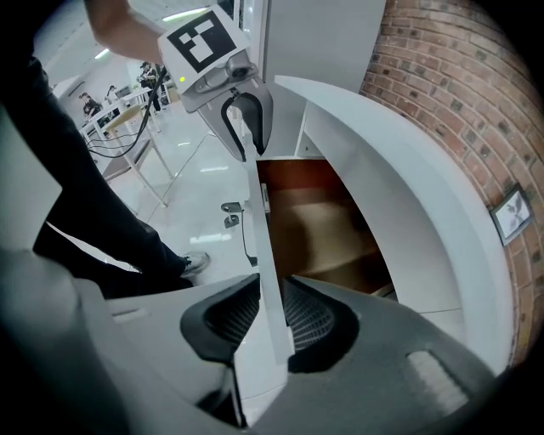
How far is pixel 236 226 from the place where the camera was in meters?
0.783

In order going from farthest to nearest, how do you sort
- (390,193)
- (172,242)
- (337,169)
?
(172,242) → (337,169) → (390,193)

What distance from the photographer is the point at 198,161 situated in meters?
1.112

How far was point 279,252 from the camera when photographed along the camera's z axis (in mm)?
252

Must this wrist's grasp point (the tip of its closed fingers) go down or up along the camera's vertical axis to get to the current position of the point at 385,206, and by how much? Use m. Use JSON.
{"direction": "up", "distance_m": 0.058}

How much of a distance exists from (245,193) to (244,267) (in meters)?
0.520

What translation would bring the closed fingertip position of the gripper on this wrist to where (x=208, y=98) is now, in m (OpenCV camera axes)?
(-0.071, -0.192, 0.012)

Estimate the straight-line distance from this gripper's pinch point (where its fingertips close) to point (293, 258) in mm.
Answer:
155

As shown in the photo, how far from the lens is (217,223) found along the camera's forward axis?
78.3cm

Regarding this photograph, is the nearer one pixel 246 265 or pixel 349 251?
pixel 349 251

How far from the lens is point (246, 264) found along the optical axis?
66.7cm

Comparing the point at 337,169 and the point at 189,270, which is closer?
the point at 337,169

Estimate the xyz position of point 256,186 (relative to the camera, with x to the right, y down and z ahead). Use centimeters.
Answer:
(-1.9, -3.0, 14.9)

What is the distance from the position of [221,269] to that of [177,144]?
1614 millimetres

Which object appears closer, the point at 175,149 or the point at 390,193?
the point at 390,193

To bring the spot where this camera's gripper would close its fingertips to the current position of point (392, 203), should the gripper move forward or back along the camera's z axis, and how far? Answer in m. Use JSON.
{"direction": "back", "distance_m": 0.020}

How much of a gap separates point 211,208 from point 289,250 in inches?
29.32

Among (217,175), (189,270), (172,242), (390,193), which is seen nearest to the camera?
(390,193)

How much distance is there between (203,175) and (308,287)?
116.7 cm

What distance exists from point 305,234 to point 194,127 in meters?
2.170

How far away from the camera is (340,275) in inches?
8.98

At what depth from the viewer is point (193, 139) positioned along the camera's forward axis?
1.343 metres

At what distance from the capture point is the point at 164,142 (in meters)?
1.348

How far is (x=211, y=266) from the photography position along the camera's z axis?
2.107 feet

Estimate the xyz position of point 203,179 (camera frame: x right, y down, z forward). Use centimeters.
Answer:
(-56.9, -26.8, 98.0)

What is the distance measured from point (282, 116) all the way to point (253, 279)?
0.635 meters

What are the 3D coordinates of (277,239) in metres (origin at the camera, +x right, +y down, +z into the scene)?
(0.011, 0.058, 0.268)
